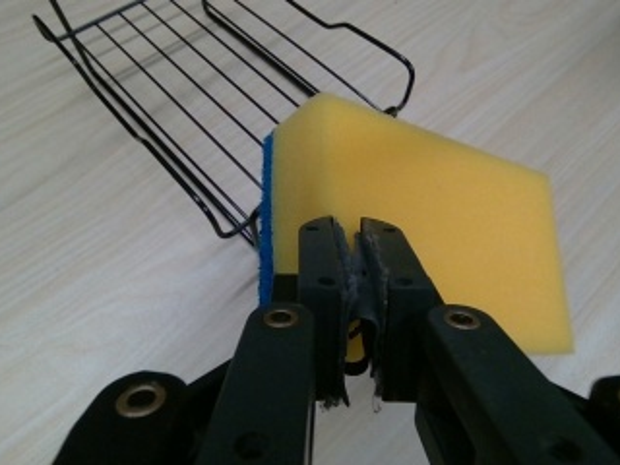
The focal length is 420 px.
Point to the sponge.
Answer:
[444, 212]

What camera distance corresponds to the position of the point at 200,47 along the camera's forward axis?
1.062ft

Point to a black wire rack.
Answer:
(192, 107)

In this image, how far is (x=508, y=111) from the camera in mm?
298

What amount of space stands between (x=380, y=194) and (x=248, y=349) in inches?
3.08

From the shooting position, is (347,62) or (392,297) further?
(347,62)

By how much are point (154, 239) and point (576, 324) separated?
0.244 meters

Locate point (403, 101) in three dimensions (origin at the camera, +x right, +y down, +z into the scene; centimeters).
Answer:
(6.6, -9.2, 29.5)

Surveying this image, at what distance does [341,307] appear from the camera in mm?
79

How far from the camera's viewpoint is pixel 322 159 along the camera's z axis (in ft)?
0.415

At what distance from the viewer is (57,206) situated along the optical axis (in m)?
0.255

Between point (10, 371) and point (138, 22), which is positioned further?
point (138, 22)

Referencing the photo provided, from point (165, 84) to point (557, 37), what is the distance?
31.2 cm

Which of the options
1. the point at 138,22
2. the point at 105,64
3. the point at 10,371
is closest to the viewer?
the point at 10,371

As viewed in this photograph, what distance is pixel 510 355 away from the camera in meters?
0.063

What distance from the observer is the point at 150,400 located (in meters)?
0.062

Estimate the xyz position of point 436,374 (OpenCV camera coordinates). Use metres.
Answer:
(0.020, 0.023, 0.068)

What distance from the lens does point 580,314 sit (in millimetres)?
232

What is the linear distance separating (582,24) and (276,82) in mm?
264
